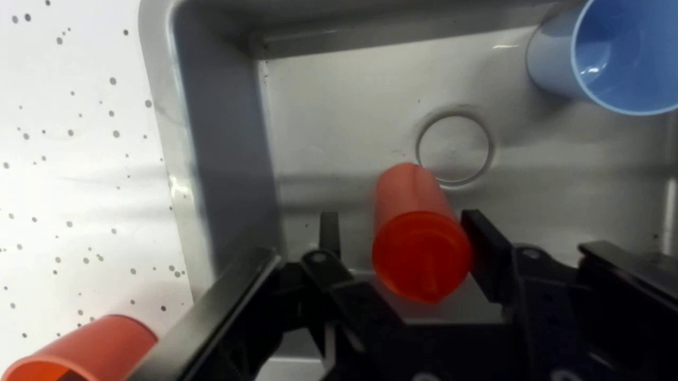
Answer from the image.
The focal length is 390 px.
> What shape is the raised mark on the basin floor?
A circular ring
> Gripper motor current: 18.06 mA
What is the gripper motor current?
The gripper motor current is 18.06 mA.
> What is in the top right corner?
A blue cup
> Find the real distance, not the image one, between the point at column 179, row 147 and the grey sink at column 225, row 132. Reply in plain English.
The straight-line distance between the point at column 179, row 147 and the grey sink at column 225, row 132 is 2.8 centimeters.
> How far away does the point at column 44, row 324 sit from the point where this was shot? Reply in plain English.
The depth at the point at column 44, row 324 is 20.8 centimeters.
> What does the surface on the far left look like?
It is a white surface with dark speckles.
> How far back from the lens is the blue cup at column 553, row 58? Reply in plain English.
Relative to the camera, the blue cup at column 553, row 58 sits at a depth of 15.3 centimeters.
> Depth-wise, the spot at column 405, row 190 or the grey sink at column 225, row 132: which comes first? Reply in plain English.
Between the spot at column 405, row 190 and the grey sink at column 225, row 132, the one that comes first in depth is the spot at column 405, row 190.
